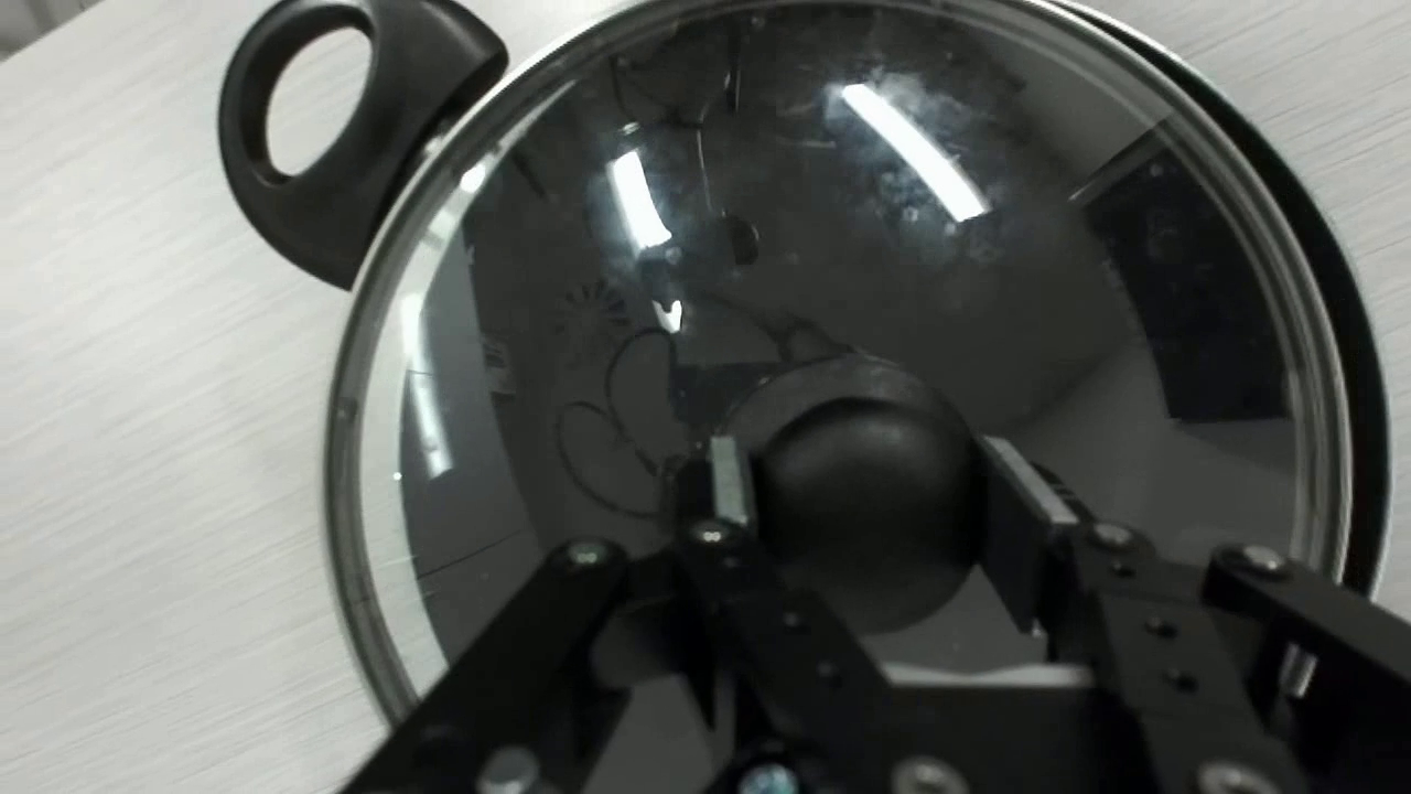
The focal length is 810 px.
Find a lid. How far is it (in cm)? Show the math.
Location: (772, 191)
Edge pixels: (335, 386), (1294, 242)
Apparent size = √((1294 - 335)² + (386 - 242)²) = 970 px
Actual size ≈ 24.4 cm
Depth = focal length · actual size / apparent size = 810 · 24.4 / 970 = 20.4 cm
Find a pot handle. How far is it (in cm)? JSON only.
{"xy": [315, 211], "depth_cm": 22.8}
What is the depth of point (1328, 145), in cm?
28.9
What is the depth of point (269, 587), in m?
0.355
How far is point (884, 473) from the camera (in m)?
0.152
